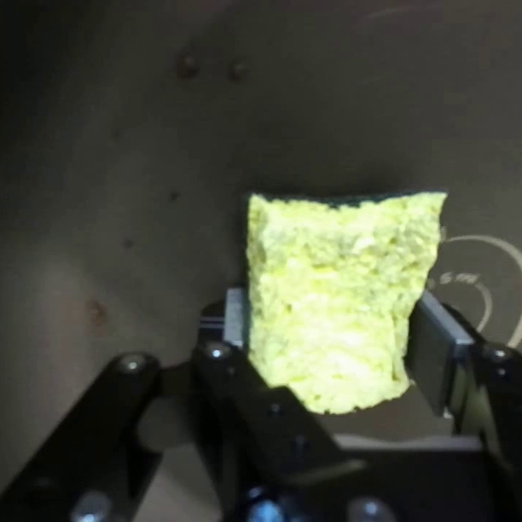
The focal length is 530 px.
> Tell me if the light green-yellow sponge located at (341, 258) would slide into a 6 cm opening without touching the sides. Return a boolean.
True
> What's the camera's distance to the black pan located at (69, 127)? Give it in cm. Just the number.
13.8
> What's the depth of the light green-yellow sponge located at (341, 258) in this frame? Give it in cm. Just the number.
14.2
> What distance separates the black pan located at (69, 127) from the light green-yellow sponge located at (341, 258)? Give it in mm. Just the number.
79
